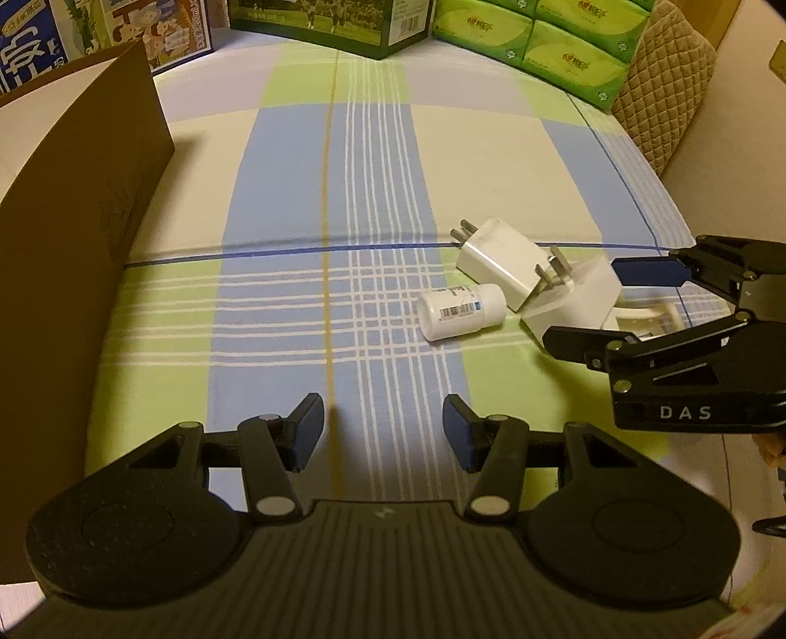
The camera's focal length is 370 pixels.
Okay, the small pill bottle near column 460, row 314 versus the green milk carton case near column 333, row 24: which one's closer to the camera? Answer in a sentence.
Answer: Between the small pill bottle near column 460, row 314 and the green milk carton case near column 333, row 24, the one more in the foreground is the small pill bottle.
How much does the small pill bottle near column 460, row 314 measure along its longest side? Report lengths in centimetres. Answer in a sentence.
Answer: The span of the small pill bottle near column 460, row 314 along its longest direction is 5.1 centimetres.
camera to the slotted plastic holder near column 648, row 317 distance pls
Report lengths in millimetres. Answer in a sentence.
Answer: Relative to the camera, the slotted plastic holder near column 648, row 317 sits at a depth of 201 millimetres.
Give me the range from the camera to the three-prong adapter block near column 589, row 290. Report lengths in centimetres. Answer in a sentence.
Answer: The three-prong adapter block near column 589, row 290 lies at roughly 17.9 centimetres from the camera.
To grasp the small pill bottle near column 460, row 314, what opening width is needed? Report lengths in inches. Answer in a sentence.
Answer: Edge to edge, the small pill bottle near column 460, row 314 spans 1.1 inches.
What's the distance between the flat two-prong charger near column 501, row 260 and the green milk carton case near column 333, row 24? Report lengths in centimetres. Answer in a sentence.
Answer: A string stretched from the flat two-prong charger near column 501, row 260 to the green milk carton case near column 333, row 24 would measure 35.8 centimetres.
